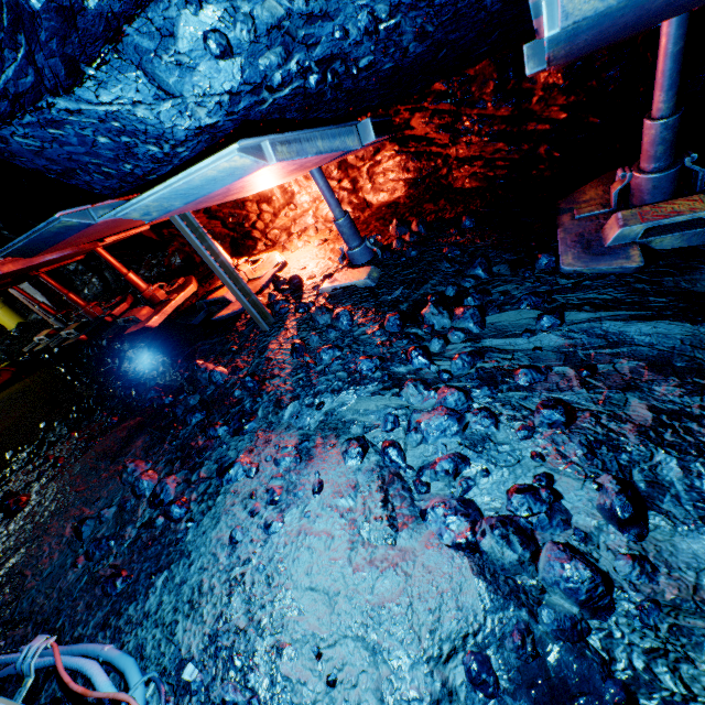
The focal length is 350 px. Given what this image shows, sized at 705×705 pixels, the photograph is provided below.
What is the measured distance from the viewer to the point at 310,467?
2.93 metres

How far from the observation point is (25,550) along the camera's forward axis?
11.8ft

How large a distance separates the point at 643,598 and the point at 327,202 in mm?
4575

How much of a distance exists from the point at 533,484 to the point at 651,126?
3.27m

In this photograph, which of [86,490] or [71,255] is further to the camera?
[71,255]

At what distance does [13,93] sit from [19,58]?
175mm

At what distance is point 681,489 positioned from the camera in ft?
6.15

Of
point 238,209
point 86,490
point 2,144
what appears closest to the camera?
point 2,144

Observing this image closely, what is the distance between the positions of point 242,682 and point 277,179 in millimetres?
4024

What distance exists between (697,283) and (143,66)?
3987 millimetres

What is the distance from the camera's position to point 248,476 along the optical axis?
3045 mm

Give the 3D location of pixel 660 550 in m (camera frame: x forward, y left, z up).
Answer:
(1.75, -1.52, -0.98)

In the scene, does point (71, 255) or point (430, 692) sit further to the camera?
point (71, 255)

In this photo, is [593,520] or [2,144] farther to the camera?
[2,144]

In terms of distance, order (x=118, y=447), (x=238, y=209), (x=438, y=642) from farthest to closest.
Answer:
(x=238, y=209) → (x=118, y=447) → (x=438, y=642)

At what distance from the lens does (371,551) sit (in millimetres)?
2242

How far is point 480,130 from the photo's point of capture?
17.6 ft

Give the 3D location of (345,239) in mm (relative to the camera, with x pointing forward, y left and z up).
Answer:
(4922, 100, 1577)

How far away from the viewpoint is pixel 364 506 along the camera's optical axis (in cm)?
251

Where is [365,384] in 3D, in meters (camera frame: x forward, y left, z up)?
(3.40, -0.12, -0.31)

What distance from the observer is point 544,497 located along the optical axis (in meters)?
2.07

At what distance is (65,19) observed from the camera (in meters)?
1.53

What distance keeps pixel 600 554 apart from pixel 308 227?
22.7 feet
